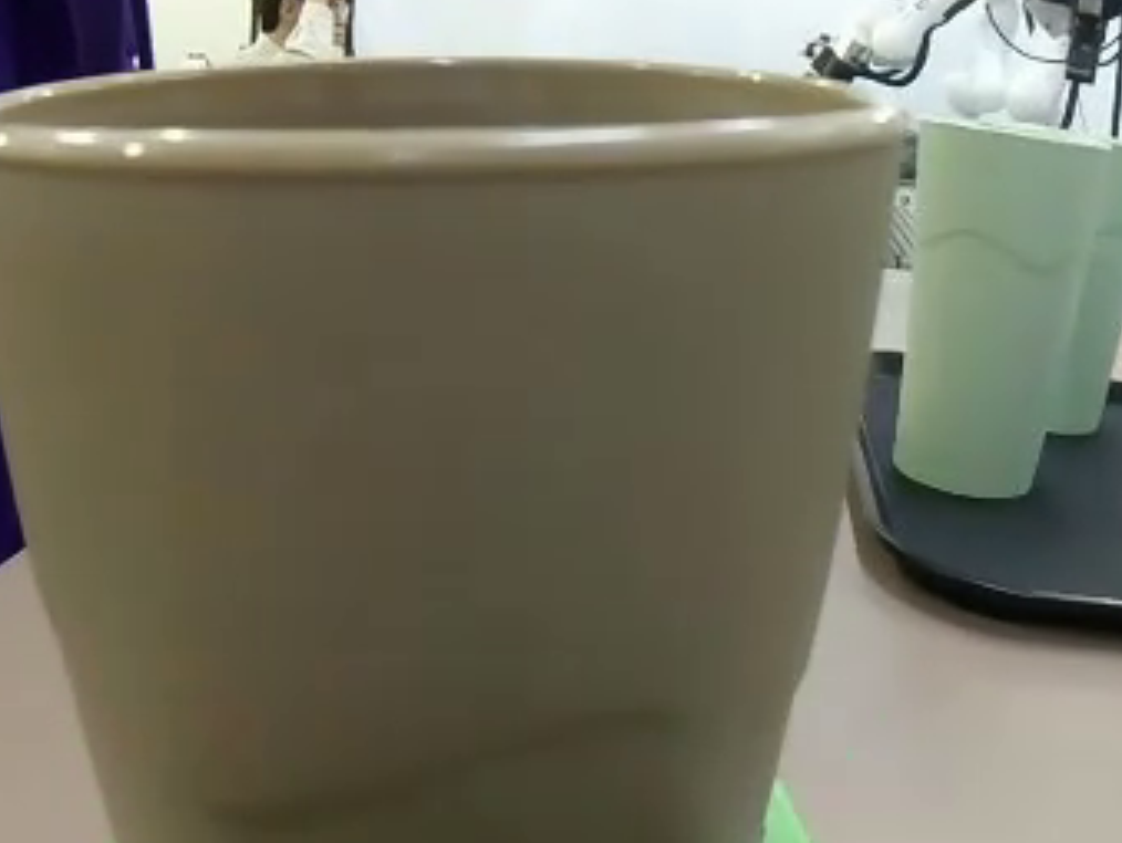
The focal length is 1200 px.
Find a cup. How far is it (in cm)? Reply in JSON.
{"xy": [426, 555], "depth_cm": 6.8}
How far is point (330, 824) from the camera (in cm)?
7.8
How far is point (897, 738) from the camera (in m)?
0.298
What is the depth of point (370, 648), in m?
0.071
